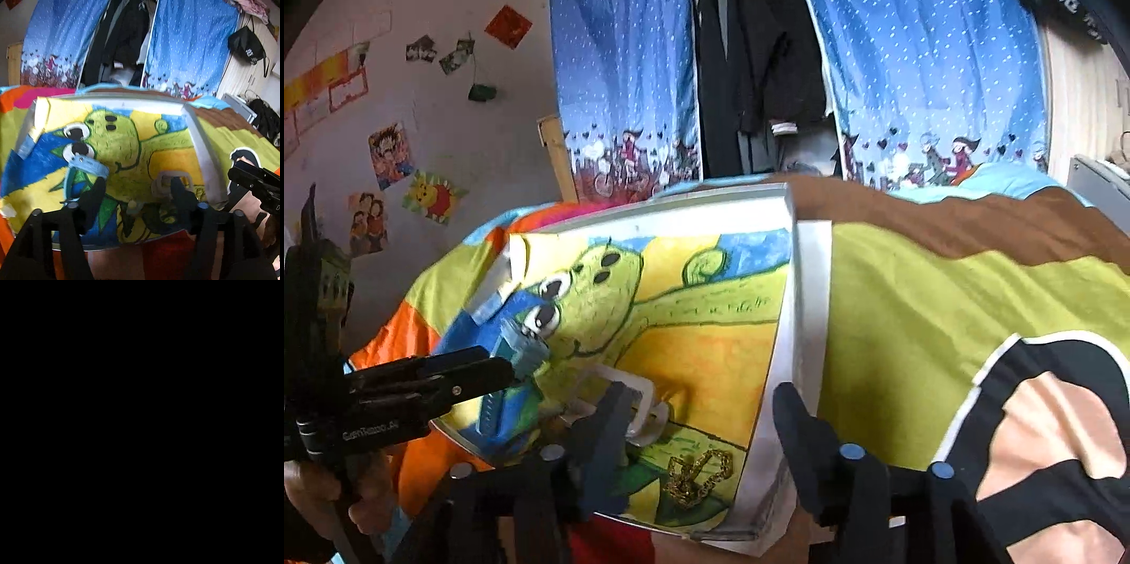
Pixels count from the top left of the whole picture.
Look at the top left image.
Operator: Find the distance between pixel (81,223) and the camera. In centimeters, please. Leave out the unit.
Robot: 6.3
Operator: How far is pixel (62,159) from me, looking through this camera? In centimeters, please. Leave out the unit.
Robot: 18.8
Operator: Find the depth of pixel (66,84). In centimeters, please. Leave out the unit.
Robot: 79.5
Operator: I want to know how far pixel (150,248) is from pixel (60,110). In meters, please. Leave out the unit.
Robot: 0.294
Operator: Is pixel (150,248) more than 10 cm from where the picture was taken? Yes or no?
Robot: yes
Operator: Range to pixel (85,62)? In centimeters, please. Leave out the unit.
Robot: 76.6
